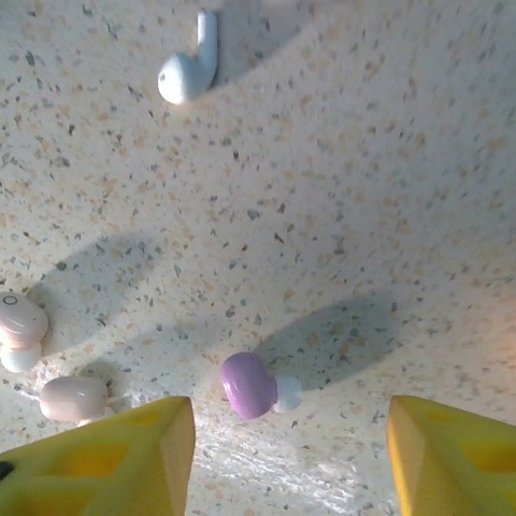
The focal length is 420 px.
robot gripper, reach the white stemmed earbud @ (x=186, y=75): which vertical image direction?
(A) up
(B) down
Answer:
A
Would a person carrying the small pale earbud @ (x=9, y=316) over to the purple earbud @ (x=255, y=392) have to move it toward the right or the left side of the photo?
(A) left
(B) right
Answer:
B
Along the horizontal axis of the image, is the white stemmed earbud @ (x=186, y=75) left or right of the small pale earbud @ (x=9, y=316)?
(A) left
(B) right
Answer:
B
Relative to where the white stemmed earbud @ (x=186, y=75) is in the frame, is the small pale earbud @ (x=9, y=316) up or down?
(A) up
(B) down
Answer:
B
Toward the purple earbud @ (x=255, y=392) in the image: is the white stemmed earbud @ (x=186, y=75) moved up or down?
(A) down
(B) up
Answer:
A
